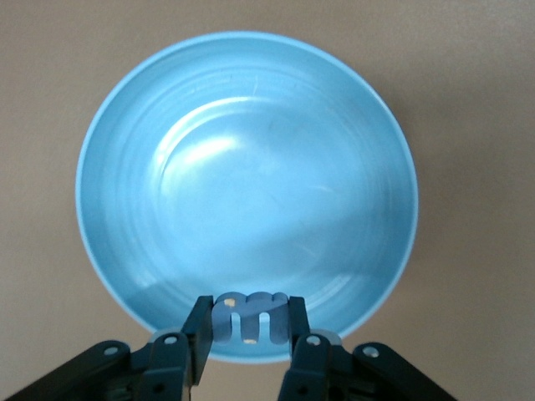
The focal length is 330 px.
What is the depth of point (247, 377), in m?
0.25
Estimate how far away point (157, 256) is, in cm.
21.7
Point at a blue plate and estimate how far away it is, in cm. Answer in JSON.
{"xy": [246, 167], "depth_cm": 20.2}
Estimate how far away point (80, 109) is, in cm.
20.3
